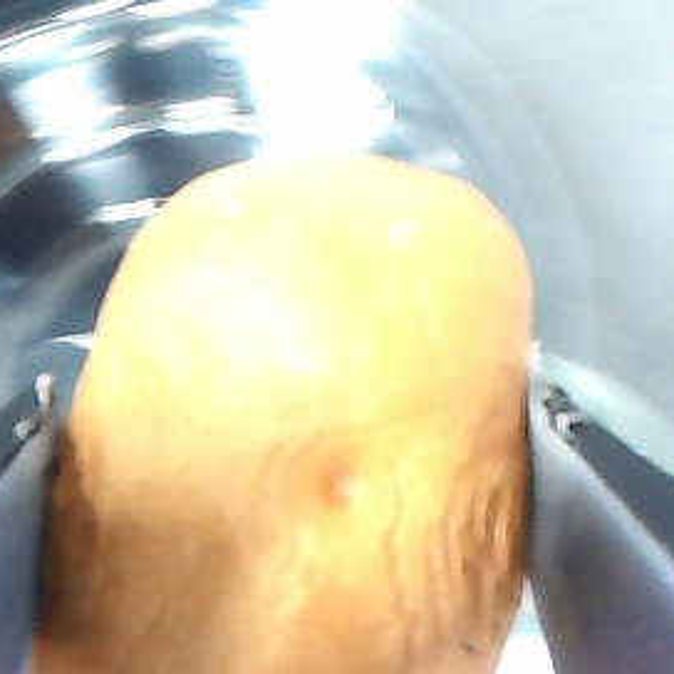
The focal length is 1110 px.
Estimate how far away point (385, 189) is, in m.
0.13
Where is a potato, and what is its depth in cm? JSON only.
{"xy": [288, 496], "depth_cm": 11.6}
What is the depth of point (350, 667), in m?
0.11
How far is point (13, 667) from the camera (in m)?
0.12
